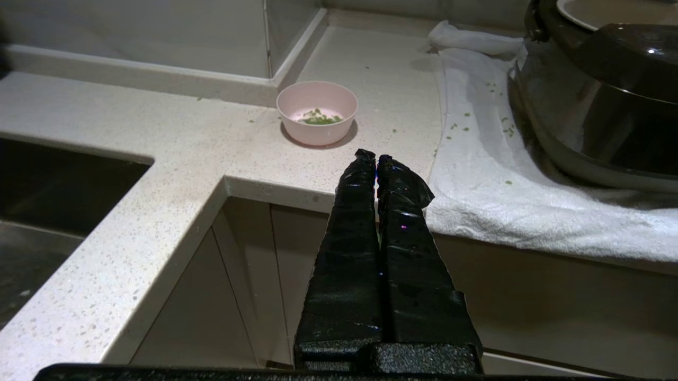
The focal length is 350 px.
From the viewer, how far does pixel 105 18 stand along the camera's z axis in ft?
1.743

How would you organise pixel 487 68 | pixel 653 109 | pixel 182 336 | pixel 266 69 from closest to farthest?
pixel 653 109, pixel 182 336, pixel 266 69, pixel 487 68

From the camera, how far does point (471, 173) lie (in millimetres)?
475

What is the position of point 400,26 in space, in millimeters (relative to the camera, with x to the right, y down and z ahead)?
(143, -413, 830)

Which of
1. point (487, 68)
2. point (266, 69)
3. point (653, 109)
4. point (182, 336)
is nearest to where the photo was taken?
point (653, 109)

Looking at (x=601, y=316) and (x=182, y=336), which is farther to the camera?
(x=601, y=316)

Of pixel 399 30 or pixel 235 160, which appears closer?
pixel 235 160

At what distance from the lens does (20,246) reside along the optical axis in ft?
1.948

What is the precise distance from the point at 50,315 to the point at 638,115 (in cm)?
61.4

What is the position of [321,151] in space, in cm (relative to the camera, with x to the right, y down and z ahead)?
(-2.8, -6.7, 50.2)

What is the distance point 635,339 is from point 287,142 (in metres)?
0.656

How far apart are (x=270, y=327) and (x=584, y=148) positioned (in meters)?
0.692

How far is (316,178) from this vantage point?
46.1 centimetres

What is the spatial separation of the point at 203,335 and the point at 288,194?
24.6 centimetres

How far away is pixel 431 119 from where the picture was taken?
573 mm

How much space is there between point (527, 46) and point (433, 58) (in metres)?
0.230

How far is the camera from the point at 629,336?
57.3 centimetres

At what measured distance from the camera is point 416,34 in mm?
825

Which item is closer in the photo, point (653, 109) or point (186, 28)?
point (653, 109)

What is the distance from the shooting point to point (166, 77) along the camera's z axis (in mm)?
569

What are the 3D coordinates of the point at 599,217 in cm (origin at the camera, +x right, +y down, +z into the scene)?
(31.7, 2.5, 42.0)

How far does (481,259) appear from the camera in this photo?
504mm

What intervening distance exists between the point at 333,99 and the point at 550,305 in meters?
0.480
